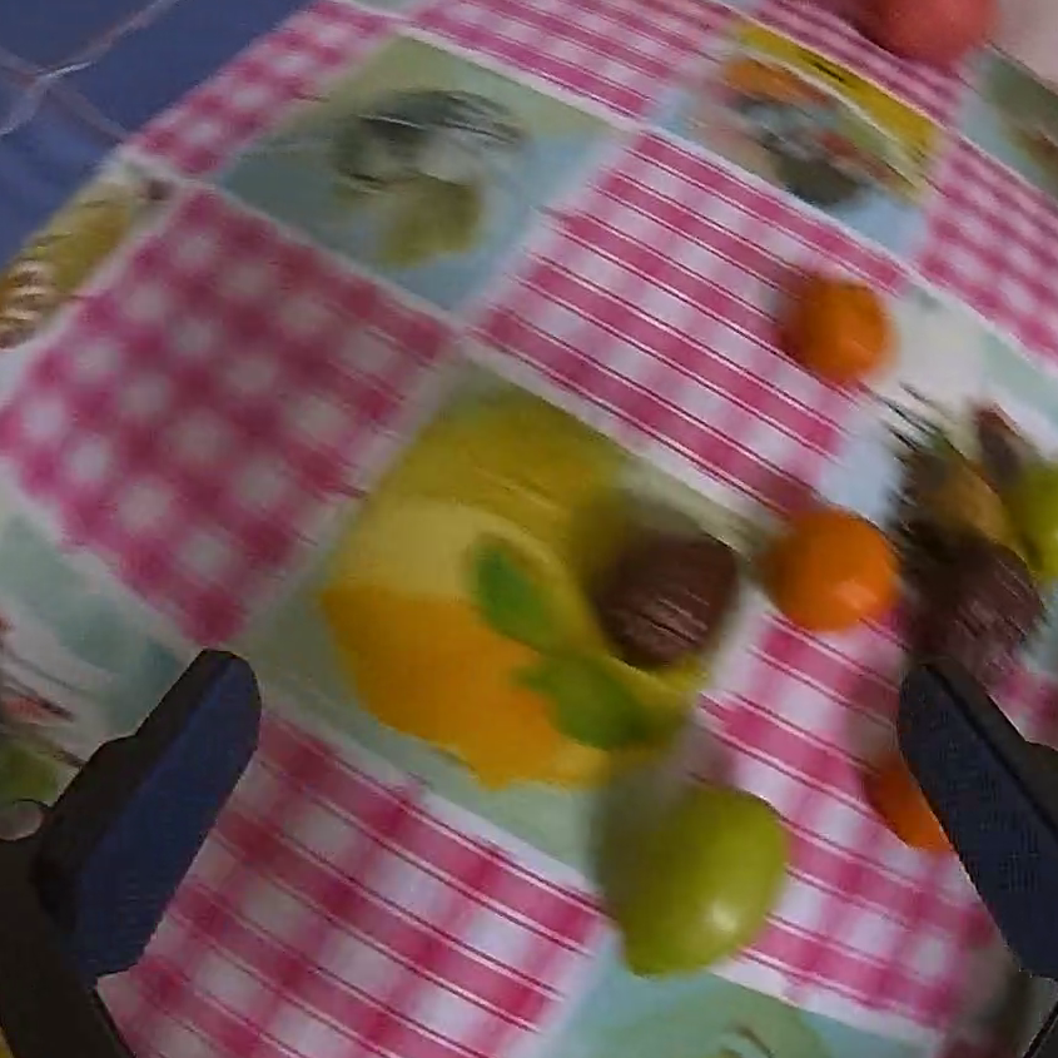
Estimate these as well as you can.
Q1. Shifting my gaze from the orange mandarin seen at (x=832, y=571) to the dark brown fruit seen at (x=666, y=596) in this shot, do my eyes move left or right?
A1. left

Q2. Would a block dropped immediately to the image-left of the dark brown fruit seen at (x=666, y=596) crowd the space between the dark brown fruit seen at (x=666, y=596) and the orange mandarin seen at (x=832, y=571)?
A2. no

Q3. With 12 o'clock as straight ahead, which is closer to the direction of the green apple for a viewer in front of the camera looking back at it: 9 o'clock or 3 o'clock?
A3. 9 o'clock

